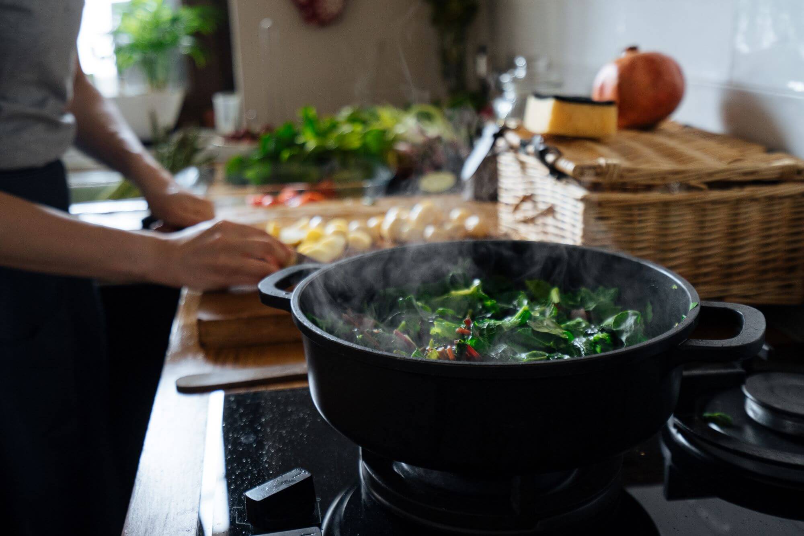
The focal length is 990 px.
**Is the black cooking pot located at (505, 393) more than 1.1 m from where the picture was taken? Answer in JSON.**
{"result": false}

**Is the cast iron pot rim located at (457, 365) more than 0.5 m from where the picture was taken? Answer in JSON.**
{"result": true}

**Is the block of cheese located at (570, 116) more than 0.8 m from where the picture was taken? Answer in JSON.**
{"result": true}

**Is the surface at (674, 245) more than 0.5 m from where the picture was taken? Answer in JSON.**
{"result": true}

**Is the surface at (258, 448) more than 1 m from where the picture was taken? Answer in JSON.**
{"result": false}

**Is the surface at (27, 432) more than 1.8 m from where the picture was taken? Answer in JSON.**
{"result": false}

